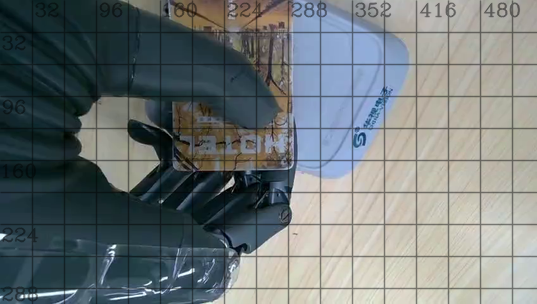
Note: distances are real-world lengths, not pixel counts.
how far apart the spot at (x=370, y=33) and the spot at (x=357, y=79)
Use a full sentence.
The distance separating the spot at (x=370, y=33) and the spot at (x=357, y=79) is roughly 2.2 cm.
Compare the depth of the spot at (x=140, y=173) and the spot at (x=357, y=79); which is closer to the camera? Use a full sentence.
Looking at the spot at (x=140, y=173) and the spot at (x=357, y=79), what sits nearer the lens is the spot at (x=357, y=79).
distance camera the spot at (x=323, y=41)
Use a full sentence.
In this image, the depth of the spot at (x=323, y=41) is roughly 13.7 cm.
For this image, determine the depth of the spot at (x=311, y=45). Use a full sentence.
The spot at (x=311, y=45) is at a depth of 13.8 cm.
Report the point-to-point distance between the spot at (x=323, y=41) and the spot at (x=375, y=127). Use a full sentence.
In the real scene, the spot at (x=323, y=41) and the spot at (x=375, y=127) are separated by 5.4 cm, point to point.
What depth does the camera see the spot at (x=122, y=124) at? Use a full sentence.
The picture puts the spot at (x=122, y=124) at a depth of 19.1 cm.
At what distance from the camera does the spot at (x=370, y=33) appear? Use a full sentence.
From the viewpoint of this photo, the spot at (x=370, y=33) is 13.4 cm away.
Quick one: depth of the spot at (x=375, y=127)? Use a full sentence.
The picture puts the spot at (x=375, y=127) at a depth of 15.0 cm.
